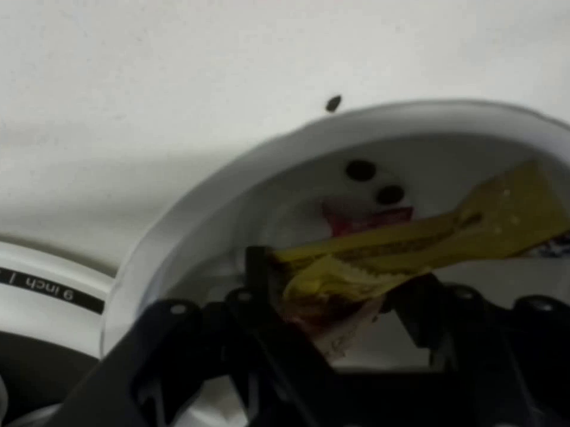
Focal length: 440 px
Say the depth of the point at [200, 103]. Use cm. 13.3 centimetres.
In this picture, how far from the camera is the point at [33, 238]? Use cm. 14.6 centimetres.
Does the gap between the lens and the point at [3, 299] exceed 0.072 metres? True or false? True.
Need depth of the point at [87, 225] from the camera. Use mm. 148 millimetres.
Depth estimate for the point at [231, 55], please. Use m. 0.127 metres.
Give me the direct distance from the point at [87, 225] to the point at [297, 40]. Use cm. 9.3 centimetres.
